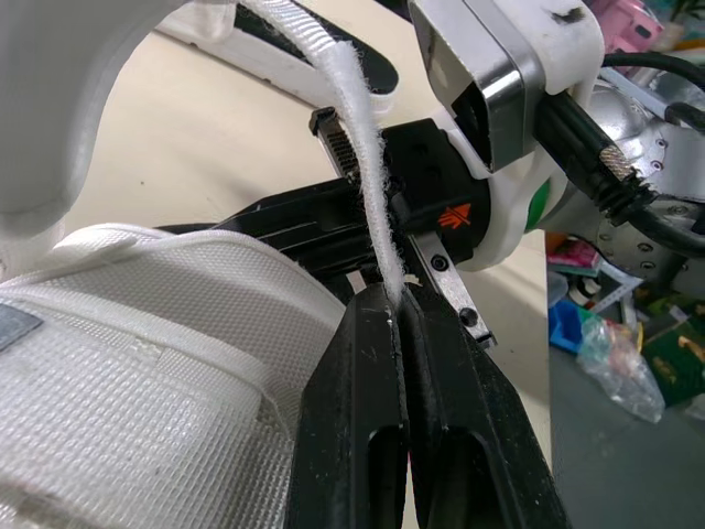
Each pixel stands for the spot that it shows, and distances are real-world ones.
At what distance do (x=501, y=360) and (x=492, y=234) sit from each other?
0.312 ft

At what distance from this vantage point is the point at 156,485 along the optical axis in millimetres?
67

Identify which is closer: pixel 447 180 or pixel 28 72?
pixel 28 72

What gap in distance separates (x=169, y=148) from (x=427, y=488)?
0.661ft

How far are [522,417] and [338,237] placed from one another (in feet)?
0.300

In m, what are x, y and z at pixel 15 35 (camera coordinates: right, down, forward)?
(-0.055, -0.037, 0.069)

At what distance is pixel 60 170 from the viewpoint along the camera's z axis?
3.41 inches

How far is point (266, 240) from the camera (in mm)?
136

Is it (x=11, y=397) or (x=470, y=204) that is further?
(x=470, y=204)

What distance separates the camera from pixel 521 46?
91mm

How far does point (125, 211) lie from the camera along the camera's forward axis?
0.580 feet

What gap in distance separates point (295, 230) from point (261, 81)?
185 millimetres

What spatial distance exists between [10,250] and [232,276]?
1.89 inches

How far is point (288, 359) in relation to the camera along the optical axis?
0.334 ft

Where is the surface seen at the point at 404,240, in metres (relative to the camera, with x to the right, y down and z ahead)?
(0.017, -0.008, 0.145)

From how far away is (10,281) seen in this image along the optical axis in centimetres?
8.6

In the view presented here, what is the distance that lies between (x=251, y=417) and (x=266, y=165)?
0.578 feet

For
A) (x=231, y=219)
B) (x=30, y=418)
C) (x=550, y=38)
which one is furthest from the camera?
(x=231, y=219)

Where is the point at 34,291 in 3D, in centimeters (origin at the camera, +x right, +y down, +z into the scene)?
(-6.2, 0.5, 8.3)

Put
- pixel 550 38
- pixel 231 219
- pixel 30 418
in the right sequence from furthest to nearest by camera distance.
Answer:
pixel 231 219
pixel 550 38
pixel 30 418

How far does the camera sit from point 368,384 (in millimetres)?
62

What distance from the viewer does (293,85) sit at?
0.917ft

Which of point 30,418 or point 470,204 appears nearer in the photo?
point 30,418
